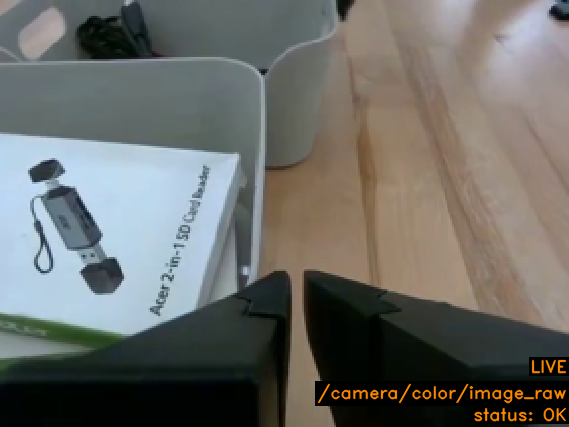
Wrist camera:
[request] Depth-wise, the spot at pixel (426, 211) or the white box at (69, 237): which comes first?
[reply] the white box at (69, 237)
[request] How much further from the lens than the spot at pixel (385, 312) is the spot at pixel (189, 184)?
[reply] approx. 95 millimetres
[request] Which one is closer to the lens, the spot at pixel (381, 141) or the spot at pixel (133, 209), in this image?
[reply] the spot at pixel (133, 209)
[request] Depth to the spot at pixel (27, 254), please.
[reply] approx. 137 millimetres
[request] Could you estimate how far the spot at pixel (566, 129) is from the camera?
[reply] approx. 273 millimetres
